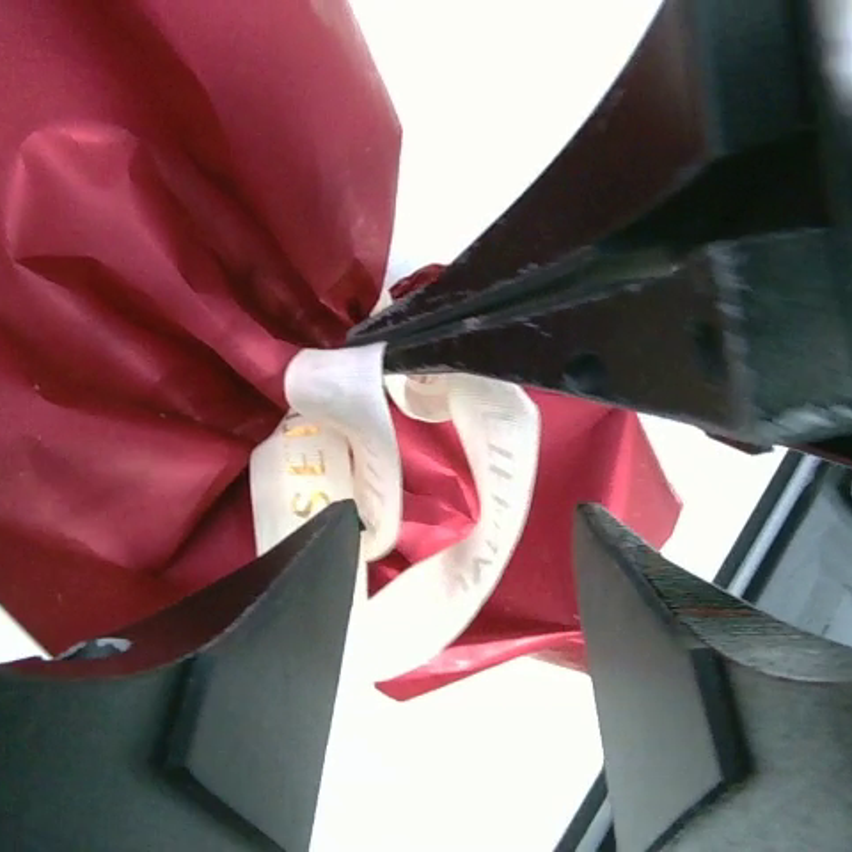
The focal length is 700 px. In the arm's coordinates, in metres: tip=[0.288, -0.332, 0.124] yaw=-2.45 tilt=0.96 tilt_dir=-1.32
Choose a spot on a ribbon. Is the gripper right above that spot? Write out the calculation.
Ribbon: pixel (327, 444)
Going straight down, the gripper lands at: (383, 504)
Gap right in the image: about -0.009 m
Gap up in the image: about 0.015 m
Image right, in the arm's axes = (cos(yaw), sin(yaw)) = (cos(-2.45), sin(-2.45)) = (-0.770, -0.638)
Image up, in the arm's axes = (-sin(yaw), cos(yaw)) = (0.638, -0.770)
Move = gap right * image right + gap up * image up = -0.009 * (-0.770, -0.638) + 0.015 * (0.638, -0.770) = (0.017, -0.006) m
Goal = tip + move = (0.288, -0.332) + (0.017, -0.006) = (0.305, -0.338) m
Distance to move = sqrt(0.017^2 + (-0.006)^2) = 0.018 m
Lined up (within 0.02 m)? 0.018 < 0.02, so yes
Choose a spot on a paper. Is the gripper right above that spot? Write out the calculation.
Paper: pixel (130, 302)
Going straight down, the gripper lands at: (383, 504)
Gap right in the image: about -0.054 m
Gap up in the image: about 0.051 m
Image right, in the arm's axes = (cos(yaw), sin(yaw)) = (cos(-2.45), sin(-2.45)) = (-0.770, -0.638)
Image up, in the arm's axes = (-sin(yaw), cos(yaw)) = (0.638, -0.770)
Move = gap right * image right + gap up * image up = -0.054 * (-0.770, -0.638) + 0.051 * (0.638, -0.770) = (0.074, -0.005) m
Goal = tip + move = (0.288, -0.332) + (0.074, -0.005) = (0.362, -0.337) m
Distance to move = sqrt(0.074^2 + (-0.005)^2) = 0.074 m
Lined up (within 0.02 m)? 0.074 >= 0.02, so no
